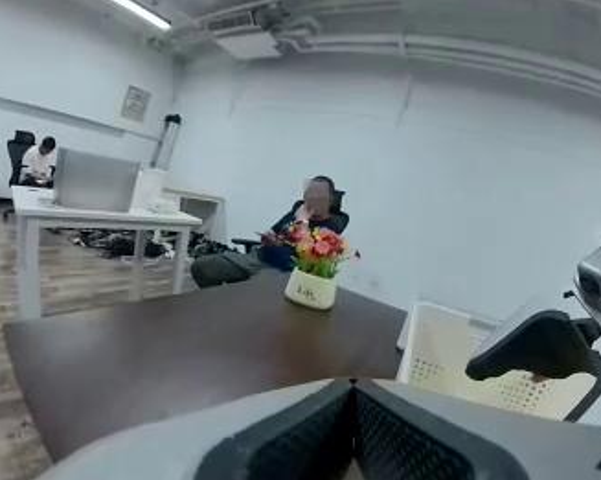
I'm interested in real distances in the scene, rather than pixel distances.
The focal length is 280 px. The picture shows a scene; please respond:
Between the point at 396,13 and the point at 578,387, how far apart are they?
3659 millimetres

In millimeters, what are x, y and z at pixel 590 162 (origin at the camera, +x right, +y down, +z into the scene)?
(2689, -760, 1694)

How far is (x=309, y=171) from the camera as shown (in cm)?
329.6

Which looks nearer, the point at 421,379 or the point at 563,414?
the point at 563,414

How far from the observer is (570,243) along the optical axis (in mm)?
1818

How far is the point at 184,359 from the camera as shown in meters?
0.364

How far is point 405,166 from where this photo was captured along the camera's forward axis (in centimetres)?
269.7

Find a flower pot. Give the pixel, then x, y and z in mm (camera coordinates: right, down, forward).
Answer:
(309,278), at (21, 91, 648)

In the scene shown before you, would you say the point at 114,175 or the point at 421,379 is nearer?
the point at 421,379

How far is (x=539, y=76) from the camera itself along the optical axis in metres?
1.678

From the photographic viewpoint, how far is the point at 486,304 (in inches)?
88.76

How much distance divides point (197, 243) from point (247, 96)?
226.0cm

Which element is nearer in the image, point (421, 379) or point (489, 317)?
point (421, 379)

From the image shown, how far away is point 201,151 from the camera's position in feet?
14.327

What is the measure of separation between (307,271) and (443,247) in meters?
2.281

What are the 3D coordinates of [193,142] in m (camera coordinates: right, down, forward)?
(-1.820, -1.625, 4.489)

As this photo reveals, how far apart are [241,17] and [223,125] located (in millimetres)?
1639

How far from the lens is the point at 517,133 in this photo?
209.1 centimetres
